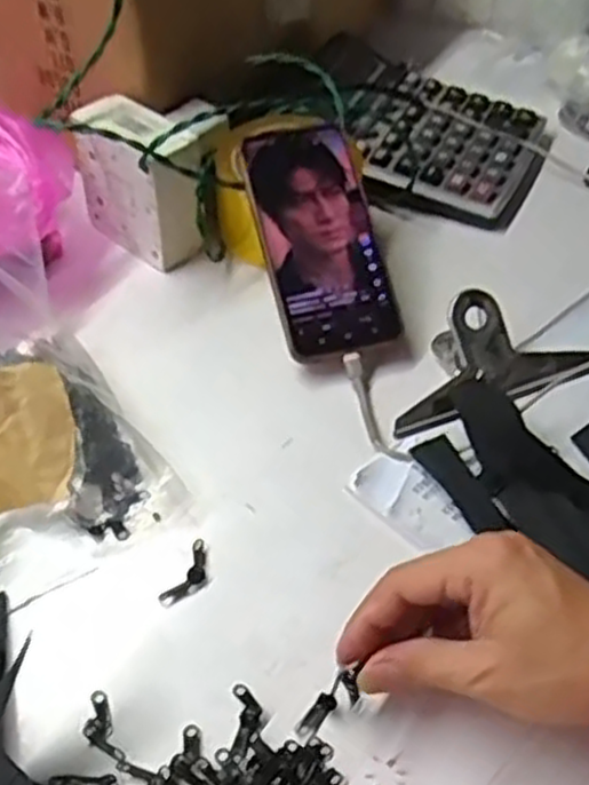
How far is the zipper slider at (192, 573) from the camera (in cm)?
46.2
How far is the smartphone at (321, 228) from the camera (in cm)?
56.1
